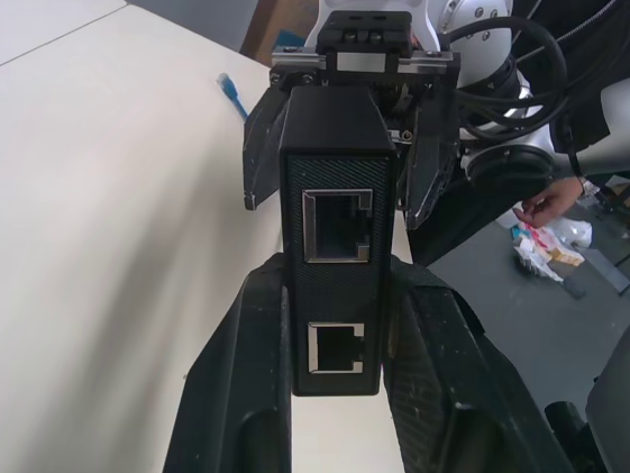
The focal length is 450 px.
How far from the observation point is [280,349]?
0.066 metres

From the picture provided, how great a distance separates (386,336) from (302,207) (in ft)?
0.102

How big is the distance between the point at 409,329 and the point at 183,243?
9.69 inches

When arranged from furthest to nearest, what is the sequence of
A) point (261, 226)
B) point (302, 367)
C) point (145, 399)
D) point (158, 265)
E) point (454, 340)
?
point (261, 226), point (158, 265), point (145, 399), point (302, 367), point (454, 340)

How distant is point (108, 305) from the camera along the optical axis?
235 mm

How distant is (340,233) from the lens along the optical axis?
81 millimetres

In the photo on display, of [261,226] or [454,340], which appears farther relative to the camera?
[261,226]

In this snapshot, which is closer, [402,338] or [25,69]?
[402,338]

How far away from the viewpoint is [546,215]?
1.535ft

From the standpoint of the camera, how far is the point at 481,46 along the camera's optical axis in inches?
11.10

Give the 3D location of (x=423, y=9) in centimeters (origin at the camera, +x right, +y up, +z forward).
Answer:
(4.8, 10.0, 19.5)

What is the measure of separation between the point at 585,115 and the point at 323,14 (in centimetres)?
27.0

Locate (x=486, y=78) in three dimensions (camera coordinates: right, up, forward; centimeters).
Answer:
(11.8, 10.9, 30.7)

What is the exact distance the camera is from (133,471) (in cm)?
18.4

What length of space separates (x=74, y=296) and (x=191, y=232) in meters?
0.094

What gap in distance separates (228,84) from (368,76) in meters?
0.361

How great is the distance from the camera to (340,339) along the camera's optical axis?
0.089 meters

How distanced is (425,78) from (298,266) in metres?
0.122

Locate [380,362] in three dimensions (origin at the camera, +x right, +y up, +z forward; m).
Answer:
(0.013, -0.026, 0.091)

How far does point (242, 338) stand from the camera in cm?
6.7

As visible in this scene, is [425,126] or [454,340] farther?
[425,126]

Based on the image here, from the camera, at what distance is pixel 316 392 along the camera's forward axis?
9.3 cm

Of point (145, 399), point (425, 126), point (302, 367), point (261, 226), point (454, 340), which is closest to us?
point (454, 340)
